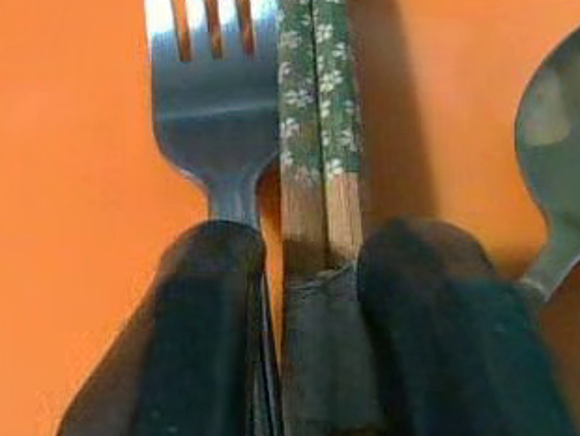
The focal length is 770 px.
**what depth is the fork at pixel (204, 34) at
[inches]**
5.3 in

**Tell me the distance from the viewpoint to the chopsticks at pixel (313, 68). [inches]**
4.8 in

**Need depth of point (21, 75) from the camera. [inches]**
5.4 in

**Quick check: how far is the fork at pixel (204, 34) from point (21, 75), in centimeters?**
3.6 cm

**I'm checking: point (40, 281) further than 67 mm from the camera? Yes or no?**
yes

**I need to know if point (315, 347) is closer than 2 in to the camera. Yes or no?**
no

